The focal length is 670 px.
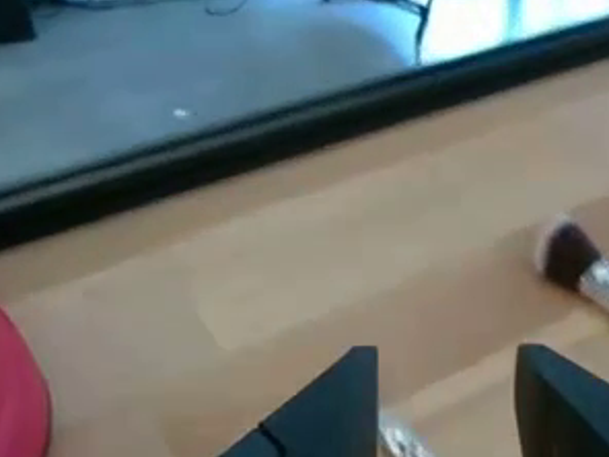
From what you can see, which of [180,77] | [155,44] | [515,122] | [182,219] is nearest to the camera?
[182,219]

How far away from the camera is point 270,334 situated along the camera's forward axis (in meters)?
0.251

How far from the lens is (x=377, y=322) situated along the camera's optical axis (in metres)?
0.252

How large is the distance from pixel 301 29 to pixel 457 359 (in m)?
2.435

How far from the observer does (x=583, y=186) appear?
30.7 centimetres

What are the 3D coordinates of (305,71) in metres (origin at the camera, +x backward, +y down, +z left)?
(-2.272, -0.524, -0.010)

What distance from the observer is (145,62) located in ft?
7.791

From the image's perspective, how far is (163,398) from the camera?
233 mm

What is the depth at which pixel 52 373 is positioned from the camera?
0.807ft

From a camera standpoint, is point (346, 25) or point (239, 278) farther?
point (346, 25)

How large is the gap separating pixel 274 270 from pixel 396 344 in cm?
6.3

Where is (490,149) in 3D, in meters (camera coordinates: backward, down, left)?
(-0.336, -0.040, -0.096)

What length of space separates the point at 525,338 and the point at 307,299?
0.085m

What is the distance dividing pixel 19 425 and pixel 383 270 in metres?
0.142

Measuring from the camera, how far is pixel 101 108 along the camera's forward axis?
2.142 meters

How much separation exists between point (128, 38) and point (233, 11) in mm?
426

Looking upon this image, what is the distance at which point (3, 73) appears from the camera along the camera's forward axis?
236.2cm

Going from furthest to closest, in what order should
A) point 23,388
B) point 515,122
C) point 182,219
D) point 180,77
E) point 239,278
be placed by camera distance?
point 180,77
point 515,122
point 182,219
point 239,278
point 23,388

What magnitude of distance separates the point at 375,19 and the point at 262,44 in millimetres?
462

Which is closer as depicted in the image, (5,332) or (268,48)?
(5,332)

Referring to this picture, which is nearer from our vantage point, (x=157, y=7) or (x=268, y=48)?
(x=268, y=48)

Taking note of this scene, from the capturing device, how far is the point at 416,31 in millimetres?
2465

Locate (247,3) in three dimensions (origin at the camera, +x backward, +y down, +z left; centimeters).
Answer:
(-275.2, -90.0, 21.8)
